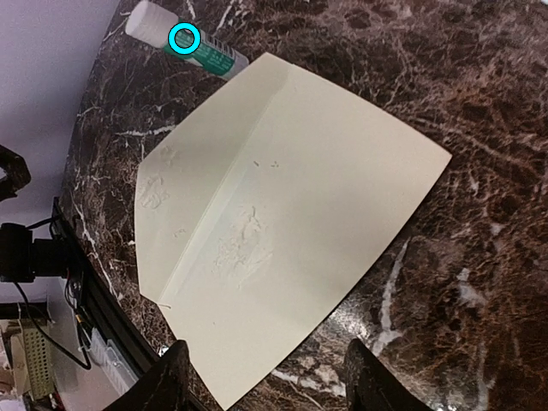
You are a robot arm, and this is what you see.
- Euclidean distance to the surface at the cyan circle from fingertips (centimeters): 17.0
